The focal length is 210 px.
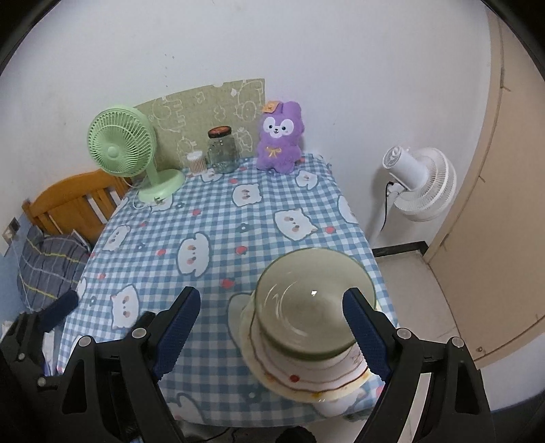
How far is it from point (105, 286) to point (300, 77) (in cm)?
77.5

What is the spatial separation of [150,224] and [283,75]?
576 millimetres

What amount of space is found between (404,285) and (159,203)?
4.358 feet

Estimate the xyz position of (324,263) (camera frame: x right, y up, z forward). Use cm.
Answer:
(6.3, -3.4, 24.0)

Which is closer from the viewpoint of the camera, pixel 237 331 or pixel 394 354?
pixel 394 354

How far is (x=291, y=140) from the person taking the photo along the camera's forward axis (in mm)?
558

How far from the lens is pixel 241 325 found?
0.887ft

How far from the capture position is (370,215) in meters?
0.955

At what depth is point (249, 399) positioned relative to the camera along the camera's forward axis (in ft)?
0.744

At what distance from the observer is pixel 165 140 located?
1.991ft

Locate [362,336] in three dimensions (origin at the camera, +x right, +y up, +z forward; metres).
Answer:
(0.043, -0.048, 0.083)

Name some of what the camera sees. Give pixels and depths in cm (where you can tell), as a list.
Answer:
- small tub (196,162): 60.8 cm
- glass jar (223,150)
- white floor fan (419,181): 55.9 cm
- checked tablecloth (211,239): 44.7 cm
- purple plush toy (279,140): 55.3 cm
- green desk fan (119,143): 37.7 cm

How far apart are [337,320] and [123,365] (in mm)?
205

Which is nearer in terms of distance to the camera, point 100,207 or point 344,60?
point 344,60

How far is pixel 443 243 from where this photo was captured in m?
0.978

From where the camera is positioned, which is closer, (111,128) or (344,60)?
(111,128)

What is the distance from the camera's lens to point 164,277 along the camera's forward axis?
38.0 centimetres

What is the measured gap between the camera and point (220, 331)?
305 mm
